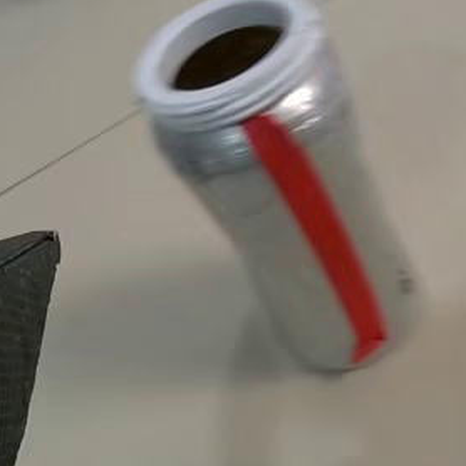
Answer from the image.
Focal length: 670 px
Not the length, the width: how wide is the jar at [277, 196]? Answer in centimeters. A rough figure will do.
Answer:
4 cm
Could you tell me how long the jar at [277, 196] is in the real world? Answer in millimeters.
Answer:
114 mm
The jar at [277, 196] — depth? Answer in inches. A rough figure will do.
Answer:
6 in
